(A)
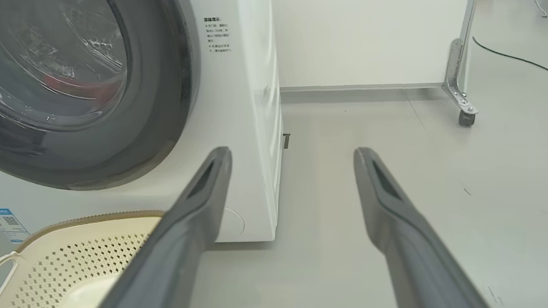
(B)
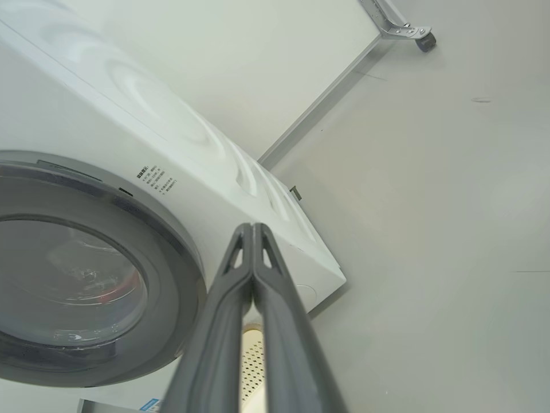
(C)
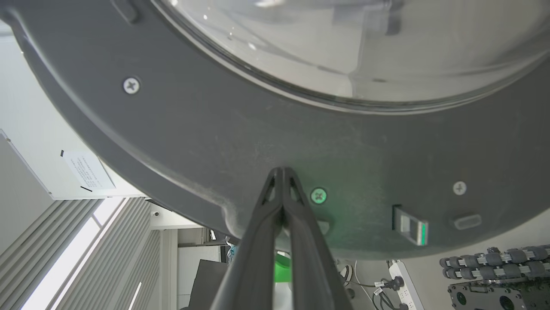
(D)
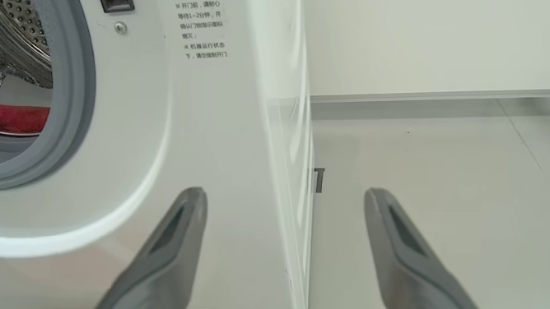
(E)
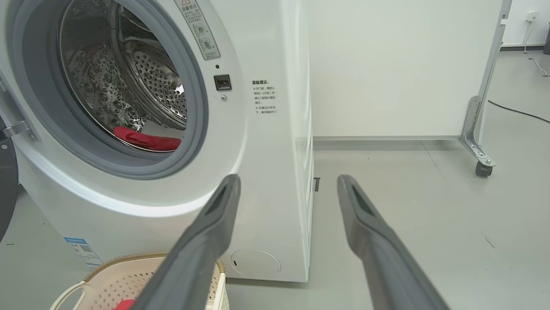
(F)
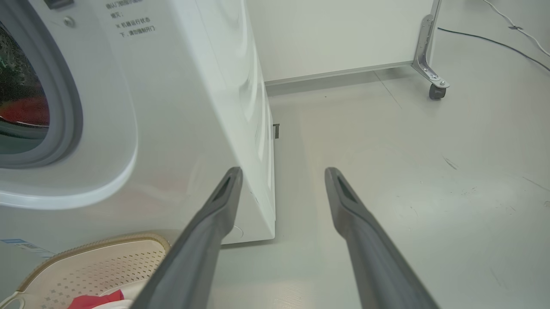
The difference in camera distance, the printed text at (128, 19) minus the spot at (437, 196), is -31.3 cm.
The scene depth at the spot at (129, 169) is 26.1 cm.
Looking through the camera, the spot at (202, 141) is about 22.9 cm away.
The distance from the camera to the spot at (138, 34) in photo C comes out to 11.1 cm.
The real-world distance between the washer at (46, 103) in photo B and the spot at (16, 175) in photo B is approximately 8.6 cm.
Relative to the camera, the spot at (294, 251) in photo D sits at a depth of 41.0 cm.
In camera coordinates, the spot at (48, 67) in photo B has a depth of 26.5 cm.
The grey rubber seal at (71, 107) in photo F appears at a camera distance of 21.0 cm.
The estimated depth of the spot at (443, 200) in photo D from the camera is 72.1 cm.
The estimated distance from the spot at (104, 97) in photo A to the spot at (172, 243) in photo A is 50.9 cm.
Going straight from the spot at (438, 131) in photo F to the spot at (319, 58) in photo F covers 44.4 cm.
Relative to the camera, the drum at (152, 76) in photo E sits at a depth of 71.8 cm.
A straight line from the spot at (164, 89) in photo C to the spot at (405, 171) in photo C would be 14.4 cm long.
